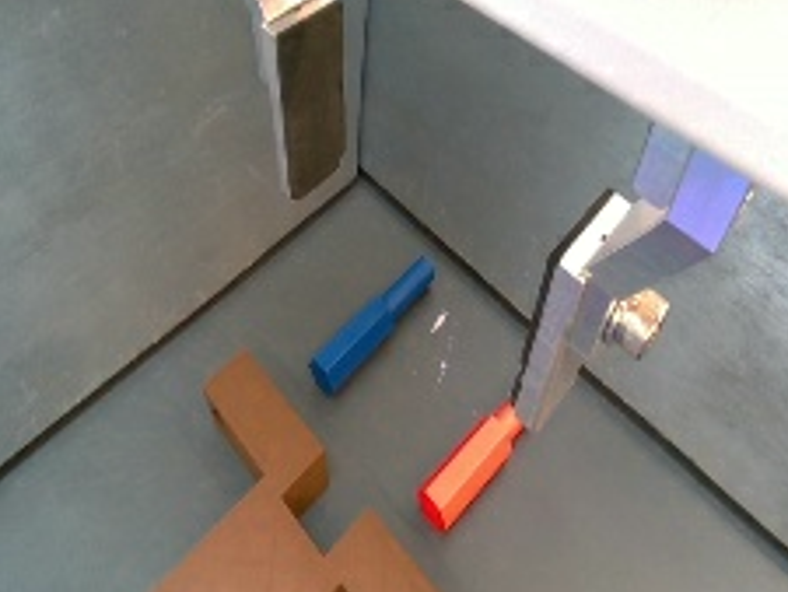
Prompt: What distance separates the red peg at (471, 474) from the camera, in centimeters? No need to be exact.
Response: ~30cm

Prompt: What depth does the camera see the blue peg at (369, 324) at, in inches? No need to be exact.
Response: ~14in

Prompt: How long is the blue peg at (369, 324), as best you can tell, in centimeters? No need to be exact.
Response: ~10cm

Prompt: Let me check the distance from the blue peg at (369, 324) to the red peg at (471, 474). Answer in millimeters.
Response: ~97mm

